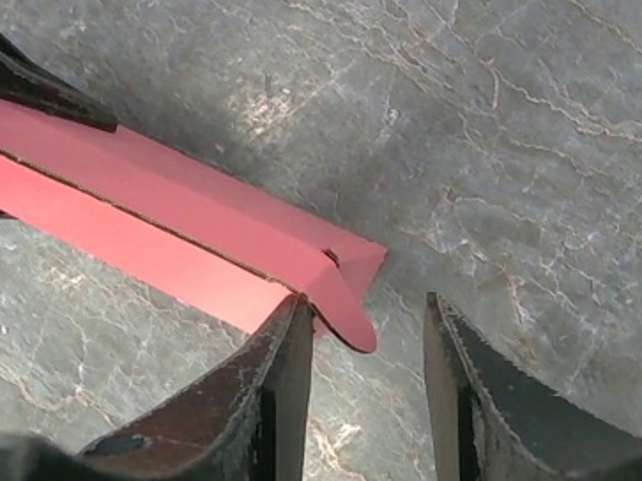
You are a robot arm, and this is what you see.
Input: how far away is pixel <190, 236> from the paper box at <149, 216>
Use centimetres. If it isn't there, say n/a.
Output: 1.1 centimeters
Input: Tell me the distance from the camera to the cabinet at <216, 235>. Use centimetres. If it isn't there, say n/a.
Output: n/a
